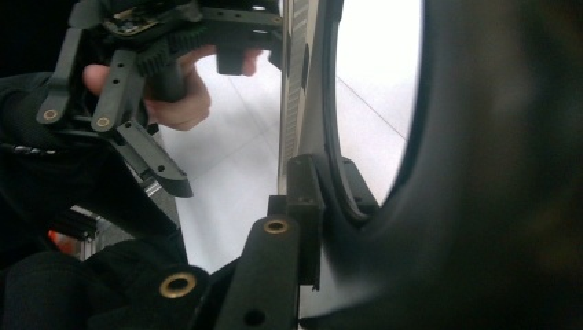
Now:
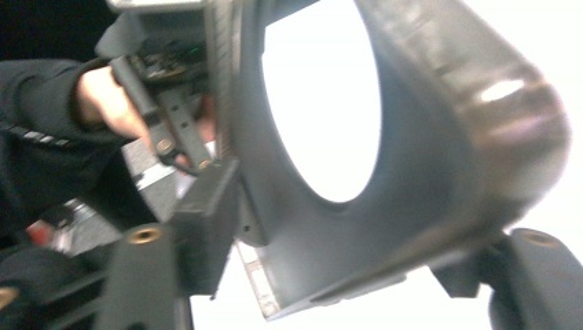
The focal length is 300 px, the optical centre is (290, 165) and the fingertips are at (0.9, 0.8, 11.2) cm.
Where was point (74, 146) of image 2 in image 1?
[61, 152]
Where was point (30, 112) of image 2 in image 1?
[14, 127]
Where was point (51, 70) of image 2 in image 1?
[32, 83]
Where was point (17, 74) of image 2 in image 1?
[1, 90]
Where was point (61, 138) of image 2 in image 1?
[47, 149]
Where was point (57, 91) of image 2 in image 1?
[36, 103]
